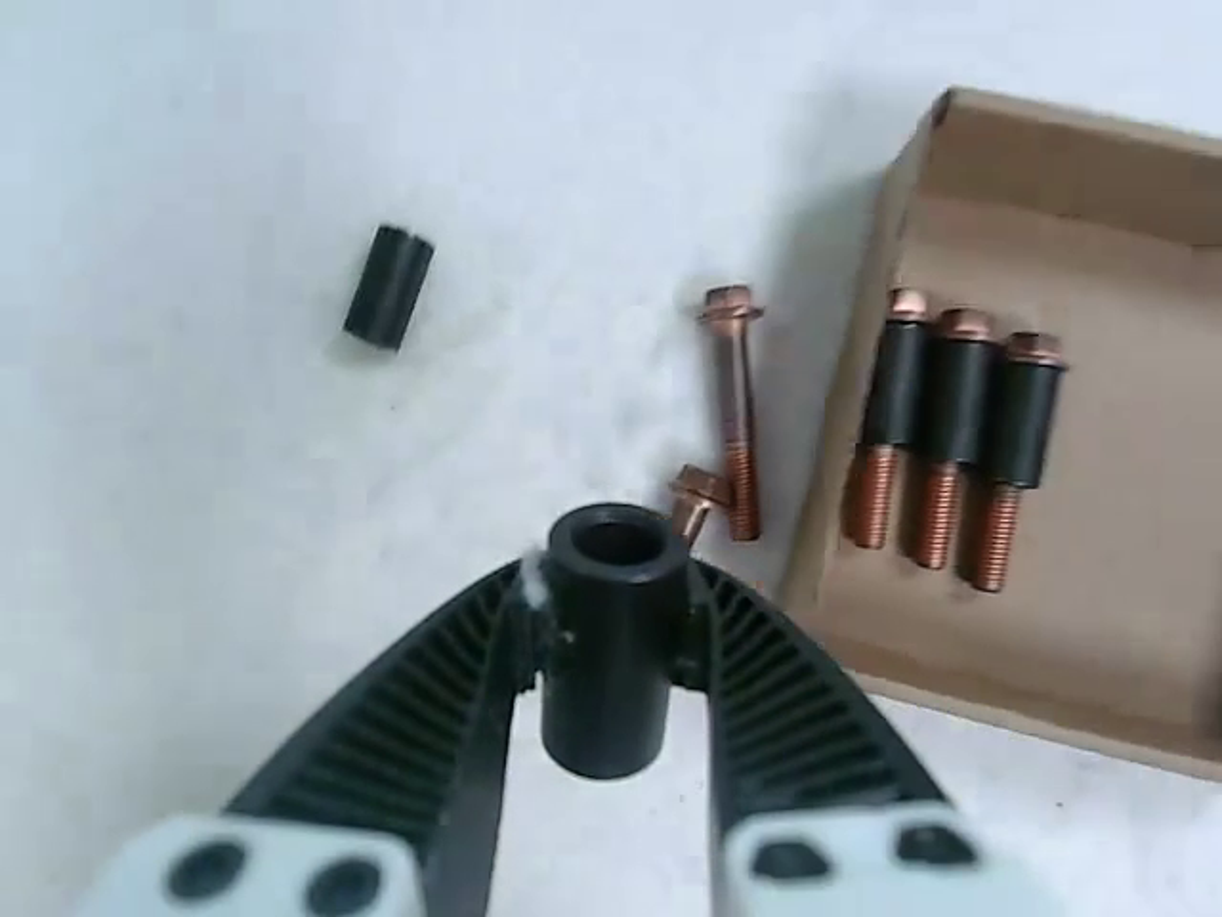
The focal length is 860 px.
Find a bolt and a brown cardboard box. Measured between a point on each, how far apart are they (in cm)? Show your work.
Bolt: at (728, 314), depth ~ 24.8 cm
Brown cardboard box: at (1072, 224), depth ~ 25.6 cm
Gap across the image ~ 10.6 cm
Depth gap = 25.6 - 24.8 = 0.8 cm
Distance = sqrt(gap across the image**2 + depth gap**2) = sqrt(10.6**2 + 0.8**2) = 10.6 cm
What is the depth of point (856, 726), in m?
0.095
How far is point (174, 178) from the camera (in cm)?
28.1
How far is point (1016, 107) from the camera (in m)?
0.210
